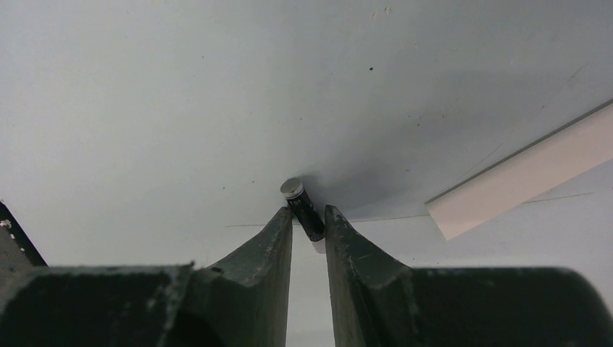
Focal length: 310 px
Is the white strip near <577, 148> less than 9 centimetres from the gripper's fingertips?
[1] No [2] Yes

[1]

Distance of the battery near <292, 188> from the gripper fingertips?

1.8 centimetres

